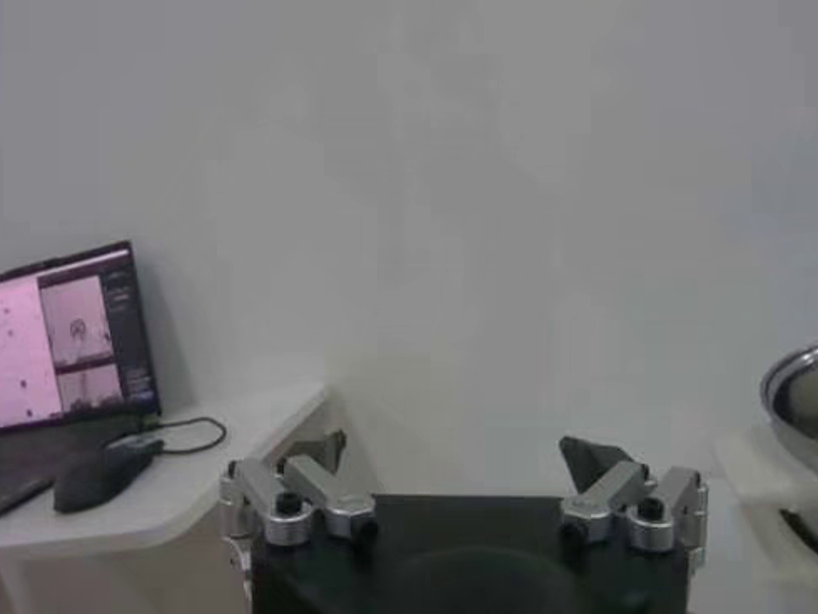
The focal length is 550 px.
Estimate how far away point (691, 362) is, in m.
0.67
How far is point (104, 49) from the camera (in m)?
0.78
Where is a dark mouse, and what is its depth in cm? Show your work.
Pixel: (94, 478)
Endpoints: (54, 501), (163, 446)
Span in pixels = √((163 - 54)² + (501 - 446)²) = 122 px
Actual span ≈ 12.1 cm
Depth = focal length × actual span / span in pixels = 550 × 12.1 / 122 = 54.5 cm
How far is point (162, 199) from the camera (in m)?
0.79
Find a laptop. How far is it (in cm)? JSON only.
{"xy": [47, 322], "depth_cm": 82.1}
